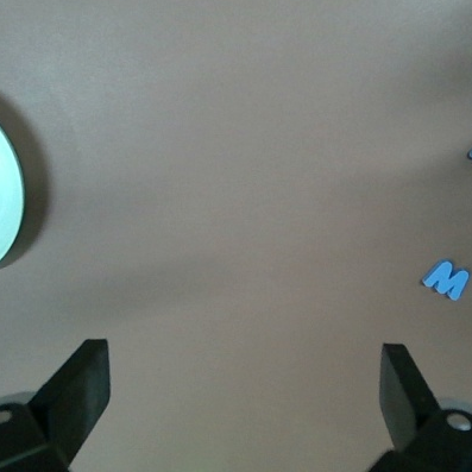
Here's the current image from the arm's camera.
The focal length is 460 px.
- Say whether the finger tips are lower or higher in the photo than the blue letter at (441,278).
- lower
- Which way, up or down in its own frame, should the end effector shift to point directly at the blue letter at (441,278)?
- down
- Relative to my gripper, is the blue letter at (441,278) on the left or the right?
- right
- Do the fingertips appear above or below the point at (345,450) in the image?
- above
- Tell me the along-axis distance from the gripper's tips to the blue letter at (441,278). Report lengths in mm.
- approximately 278 mm
